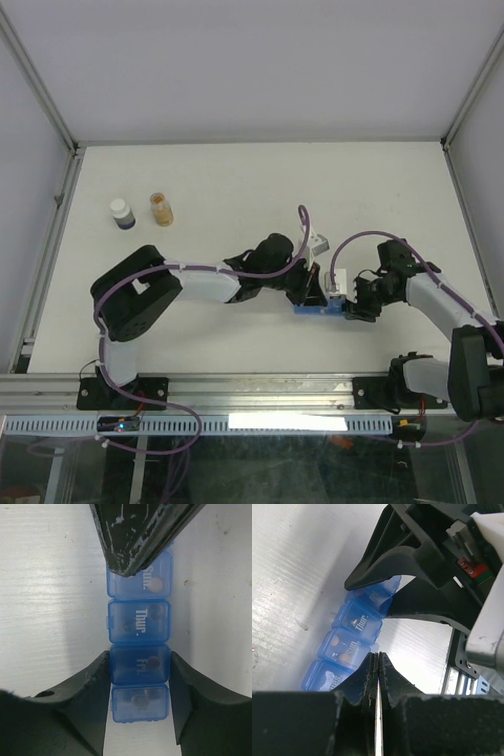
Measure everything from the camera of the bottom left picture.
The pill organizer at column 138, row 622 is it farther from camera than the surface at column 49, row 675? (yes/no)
No.
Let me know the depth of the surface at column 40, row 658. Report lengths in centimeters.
About 15.3 centimeters from the camera.
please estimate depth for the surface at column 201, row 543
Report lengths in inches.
Roughly 5.4 inches from the viewpoint.
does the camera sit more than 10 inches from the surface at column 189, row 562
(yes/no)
No.
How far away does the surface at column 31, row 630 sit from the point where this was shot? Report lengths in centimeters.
I'd estimate 14.9 centimeters.
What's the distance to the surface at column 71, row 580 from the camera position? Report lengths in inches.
5.6 inches, roughly.
